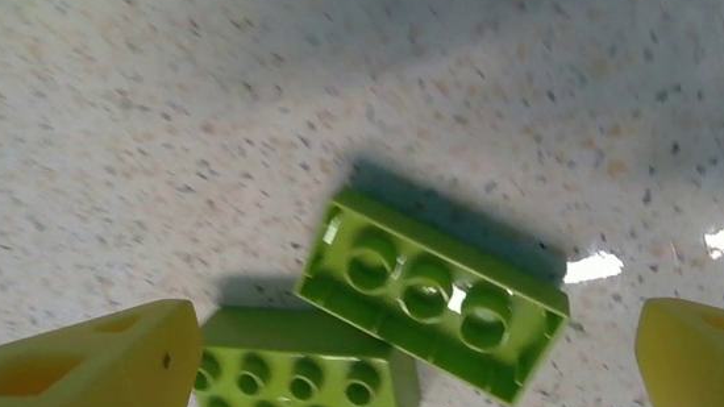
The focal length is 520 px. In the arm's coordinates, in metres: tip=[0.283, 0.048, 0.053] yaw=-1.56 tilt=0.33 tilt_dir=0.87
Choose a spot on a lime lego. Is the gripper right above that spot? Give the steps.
Lime lego: pixel (433, 293)
Spot straight below the gripper: (455, 231)
Gap right in the picture ≈ -0.005 m
Gap up in the picture ≈ -0.017 m
Picture right, in the arm's axes = (cos(yaw), sin(yaw)) = (cos(-1.56), sin(-1.56)) = (0.011, -1.000)
Picture up, in the arm's axes = (-sin(yaw), cos(yaw)) = (1.000, 0.011)
Move = gap right · picture right + gap up · picture up = -0.005 · (0.011, -1.000) + (-0.017) · (1.000, 0.011) = (-0.017, 0.005) m
Goal = tip + move = (0.283, 0.048) + (-0.017, 0.005) = (0.266, 0.053) m
Distance to move = √((-0.017)² + 0.005²) = 0.018 m
Lined up (within 0.02 m)? 0.018 < 0.02, so yes
